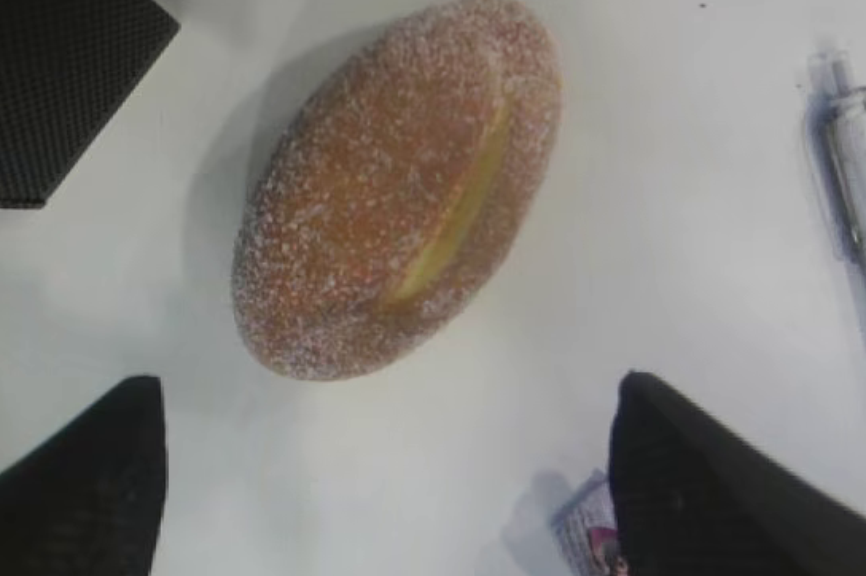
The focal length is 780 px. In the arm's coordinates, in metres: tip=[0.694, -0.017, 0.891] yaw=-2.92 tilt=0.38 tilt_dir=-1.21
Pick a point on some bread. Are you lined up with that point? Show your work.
Bread: at (389, 206)
Spot straight below the gripper: (399, 360)
Gap right in the image ≈ -0.002 m
Gap up in the image ≈ 0.036 m
Image right, in the arm's axes = (cos(yaw), sin(yaw)) = (cos(-2.92), sin(-2.92)) = (-0.976, -0.220)
Image up, in the arm's axes = (-sin(yaw), cos(yaw)) = (0.220, -0.976)
Move = gap right × image right + gap up × image up = -0.002 × (-0.976, -0.220) + 0.036 × (0.220, -0.976) = (0.010, -0.035) m
New position = tip + move = (0.694, -0.017) + (0.010, -0.035) = (0.704, -0.052) m
Distance to move = √(0.010² + (-0.035)²) = 0.036 m
Lined up (within 0.02 m)? 0.036 ≥ 0.02, so no
